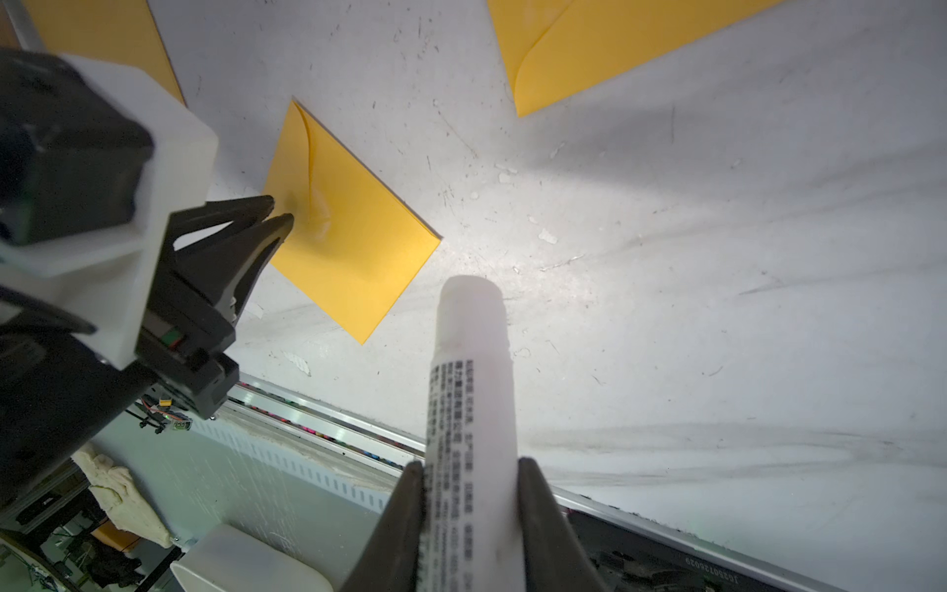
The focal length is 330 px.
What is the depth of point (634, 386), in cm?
19.7
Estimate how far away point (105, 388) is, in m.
0.130
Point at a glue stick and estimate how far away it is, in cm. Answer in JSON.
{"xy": [472, 359], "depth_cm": 9.0}
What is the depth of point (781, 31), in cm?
11.8
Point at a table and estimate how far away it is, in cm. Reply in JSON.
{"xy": [716, 308], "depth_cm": 16.4}
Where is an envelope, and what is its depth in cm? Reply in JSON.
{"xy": [353, 229], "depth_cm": 20.9}
